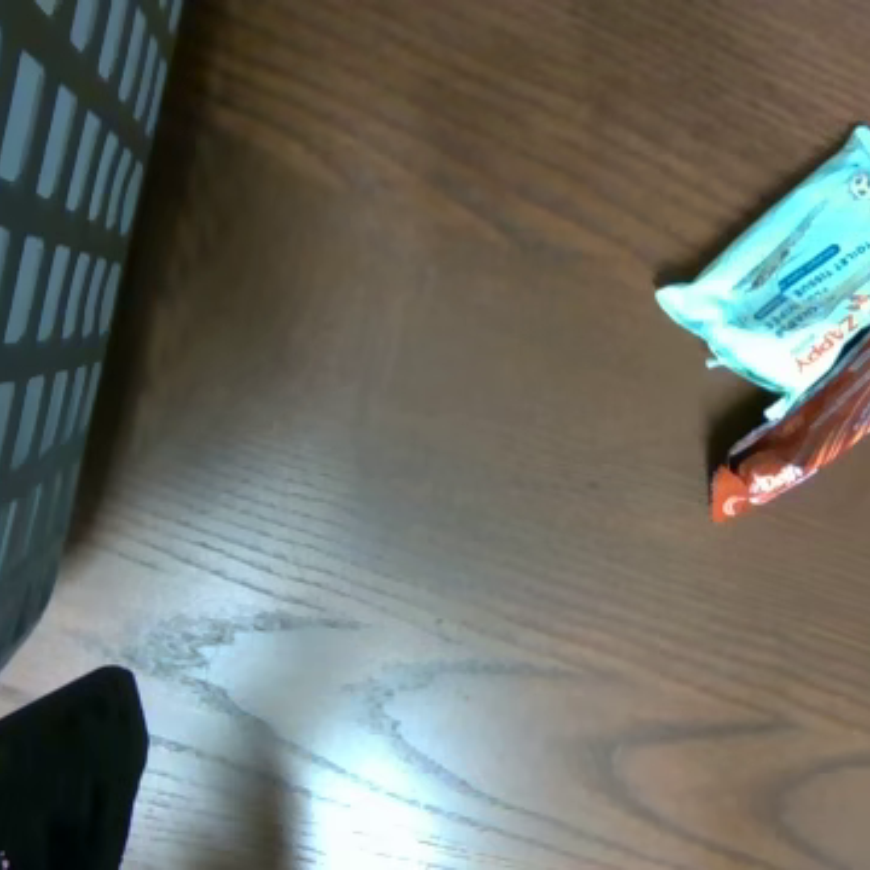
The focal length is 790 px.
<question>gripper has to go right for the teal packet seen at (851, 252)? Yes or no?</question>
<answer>Yes</answer>
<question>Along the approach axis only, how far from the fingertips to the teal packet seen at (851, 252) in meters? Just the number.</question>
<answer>0.269</answer>
